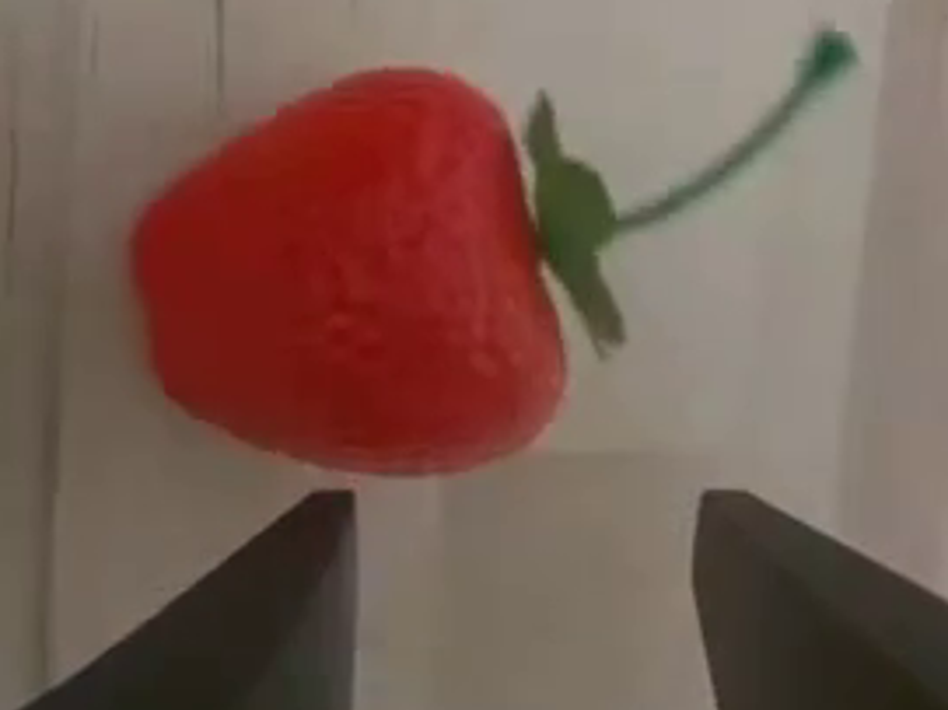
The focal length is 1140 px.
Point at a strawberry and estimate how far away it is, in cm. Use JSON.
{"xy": [358, 271], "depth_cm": 9.8}
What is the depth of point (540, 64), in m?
0.14
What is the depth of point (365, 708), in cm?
14.0
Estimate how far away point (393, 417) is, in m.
0.10
